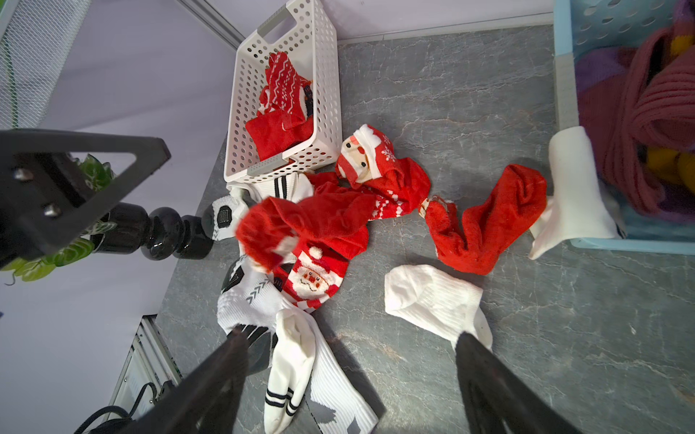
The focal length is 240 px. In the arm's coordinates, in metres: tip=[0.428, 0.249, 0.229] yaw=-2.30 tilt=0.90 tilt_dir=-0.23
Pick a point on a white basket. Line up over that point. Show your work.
White basket: at (317, 69)
Going straight down, the gripper lands at: (446, 313)
Gap right in the image: about -0.145 m
Gap up in the image: about 0.321 m
Image right, in the arm's axes = (cos(yaw), sin(yaw)) = (cos(-2.30), sin(-2.30)) = (-0.666, -0.746)
Image up, in the arm's axes = (-sin(yaw), cos(yaw)) = (0.746, -0.666)
Move = gap right * image right + gap up * image up = -0.145 * (-0.666, -0.746) + 0.321 * (0.746, -0.666) = (0.336, -0.106) m
New position = tip + move = (0.428, 0.249) + (0.336, -0.106) = (0.764, 0.143) m
Length of the move = sqrt(0.336^2 + (-0.106)^2) = 0.352 m
Lined up before moving (within 0.02 m)? 0.352 >= 0.02, so no
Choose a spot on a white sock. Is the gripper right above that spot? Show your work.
White sock: at (435, 300)
Going straight down, the gripper lands at: (446, 313)
Gap right in the image: about -0.011 m
Gap up in the image: about 0.012 m
Image right, in the arm's axes = (cos(yaw), sin(yaw)) = (cos(-2.30), sin(-2.30)) = (-0.666, -0.746)
Image up, in the arm's axes = (-sin(yaw), cos(yaw)) = (0.746, -0.666)
Move = gap right * image right + gap up * image up = -0.011 * (-0.666, -0.746) + 0.012 * (0.746, -0.666) = (0.016, 0.000) m
New position = tip + move = (0.428, 0.249) + (0.016, 0.000) = (0.444, 0.249) m
Length of the move = sqrt(0.016^2 + 0.000^2) = 0.016 m
Lined up (within 0.02 m)? 0.016 < 0.02, so yes
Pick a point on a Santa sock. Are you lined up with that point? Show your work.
Santa sock: at (496, 222)
Going straight down, the gripper lands at: (446, 313)
Gap right in the image: about 0.056 m
Gap up in the image: about 0.078 m
Image right, in the arm's axes = (cos(yaw), sin(yaw)) = (cos(-2.30), sin(-2.30)) = (-0.666, -0.746)
Image up, in the arm's axes = (-sin(yaw), cos(yaw)) = (0.746, -0.666)
Move = gap right * image right + gap up * image up = 0.056 * (-0.666, -0.746) + 0.078 * (0.746, -0.666) = (0.021, -0.094) m
New position = tip + move = (0.428, 0.249) + (0.021, -0.094) = (0.449, 0.155) m
Length of the move = sqrt(0.021^2 + (-0.094)^2) = 0.096 m
Lined up (within 0.02 m)? 0.096 >= 0.02, so no
